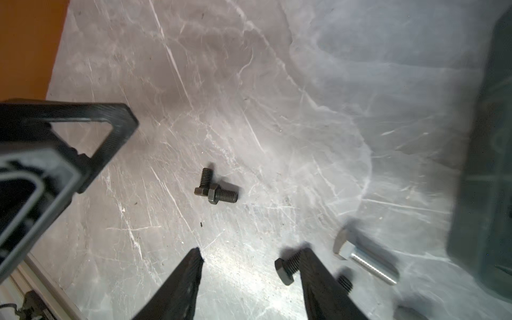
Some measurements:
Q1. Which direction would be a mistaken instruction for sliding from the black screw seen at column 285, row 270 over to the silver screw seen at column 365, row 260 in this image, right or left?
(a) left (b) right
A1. (a)

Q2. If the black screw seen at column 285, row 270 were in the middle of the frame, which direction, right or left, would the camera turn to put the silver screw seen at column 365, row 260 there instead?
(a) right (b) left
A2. (a)

